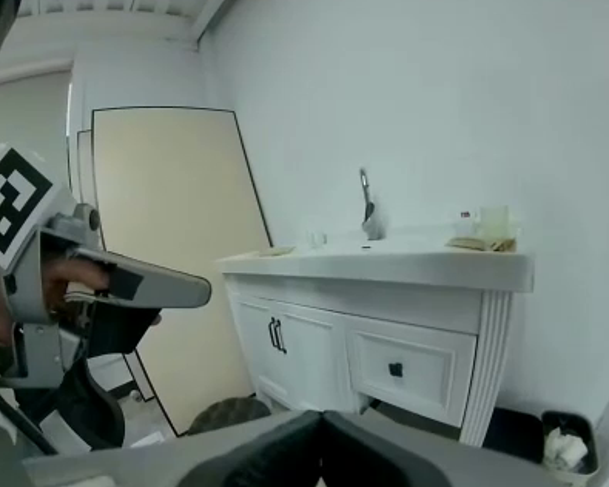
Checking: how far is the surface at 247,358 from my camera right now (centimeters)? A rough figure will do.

around 94 centimetres

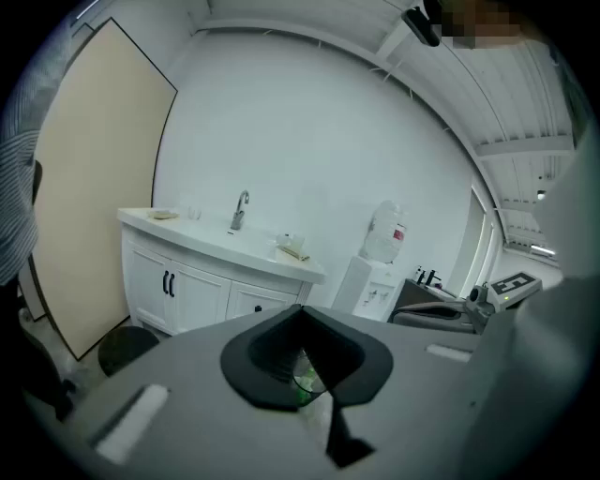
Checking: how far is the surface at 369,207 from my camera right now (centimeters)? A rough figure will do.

around 103 centimetres

